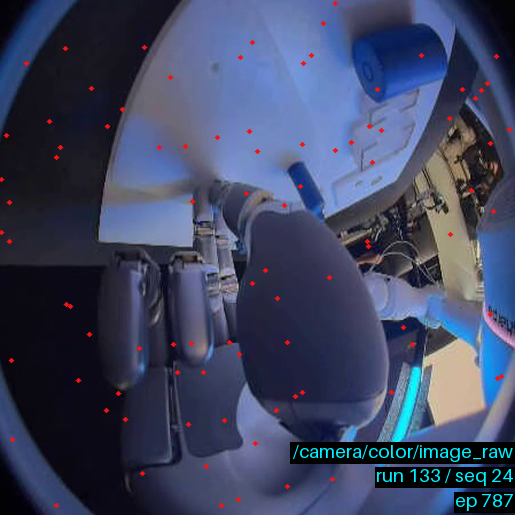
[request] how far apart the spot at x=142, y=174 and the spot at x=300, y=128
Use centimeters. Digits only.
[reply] 12.3
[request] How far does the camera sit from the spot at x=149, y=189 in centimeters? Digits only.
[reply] 10.4
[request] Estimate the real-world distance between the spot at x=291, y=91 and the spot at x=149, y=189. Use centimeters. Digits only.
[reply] 12.2
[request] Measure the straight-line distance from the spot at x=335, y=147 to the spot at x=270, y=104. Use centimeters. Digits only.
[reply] 9.0
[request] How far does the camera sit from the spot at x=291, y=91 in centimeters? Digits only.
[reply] 7.3
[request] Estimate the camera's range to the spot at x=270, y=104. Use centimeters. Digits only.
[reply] 7.9
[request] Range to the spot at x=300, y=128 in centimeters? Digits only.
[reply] 10.3
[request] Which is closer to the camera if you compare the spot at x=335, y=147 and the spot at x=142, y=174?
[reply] spot at x=142, y=174
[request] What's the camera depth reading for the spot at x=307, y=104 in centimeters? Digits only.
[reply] 8.3
